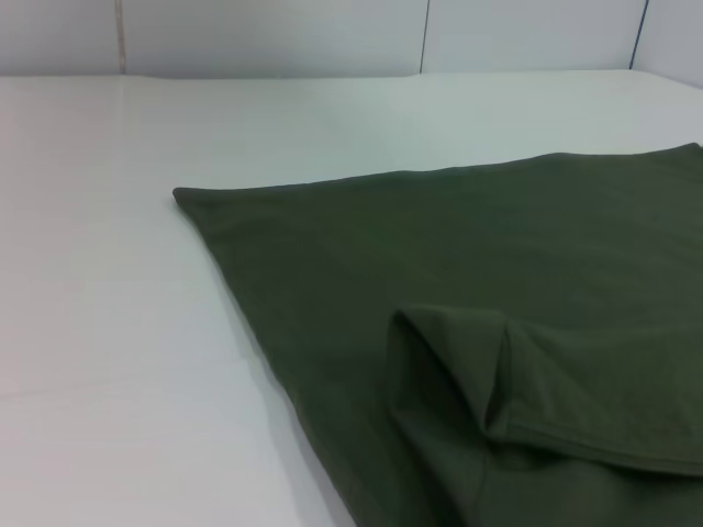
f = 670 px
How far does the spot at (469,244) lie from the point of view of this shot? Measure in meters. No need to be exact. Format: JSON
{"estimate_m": 0.46}

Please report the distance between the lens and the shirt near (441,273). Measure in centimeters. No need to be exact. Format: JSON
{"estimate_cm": 42}

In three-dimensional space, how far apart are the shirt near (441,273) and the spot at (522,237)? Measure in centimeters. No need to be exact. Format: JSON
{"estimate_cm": 9}

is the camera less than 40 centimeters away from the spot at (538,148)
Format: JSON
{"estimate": false}

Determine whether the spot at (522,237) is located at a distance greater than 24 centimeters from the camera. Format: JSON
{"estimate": true}

